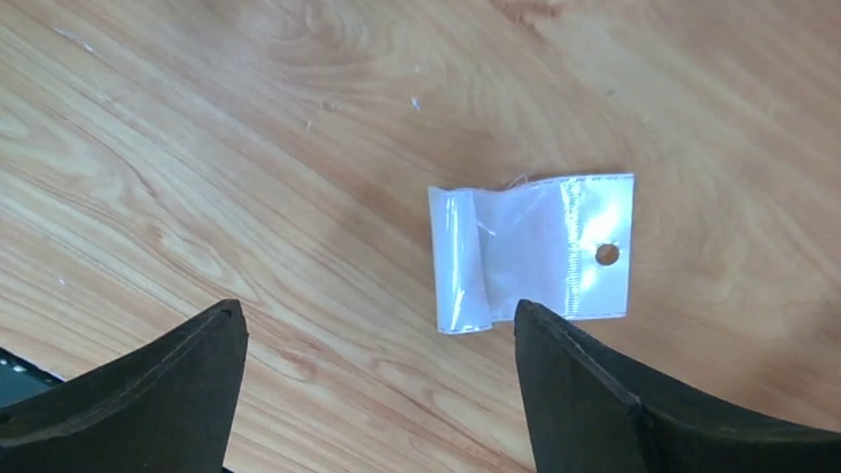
Question: What forward distance along the approach axis separates the fingertips from the small white plastic bag at (533, 239)? No need to be exact.
Answer: 45 mm

Question: From the jaws, how far left or right is the small white plastic bag at (533, 239)? No need to be exact.
Answer: right: 58 mm

